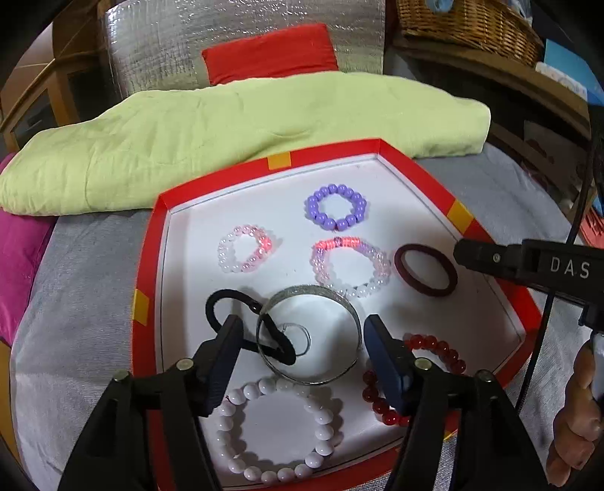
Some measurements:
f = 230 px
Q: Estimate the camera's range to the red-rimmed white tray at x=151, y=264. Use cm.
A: About 16.4 cm.
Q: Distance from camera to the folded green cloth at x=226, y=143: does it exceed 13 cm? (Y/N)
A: Y
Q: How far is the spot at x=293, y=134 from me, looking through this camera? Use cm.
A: Roughly 24.4 cm from the viewpoint.
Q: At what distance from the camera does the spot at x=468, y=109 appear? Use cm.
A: Estimated at 24.8 cm.
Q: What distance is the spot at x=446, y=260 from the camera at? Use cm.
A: About 15.9 cm.
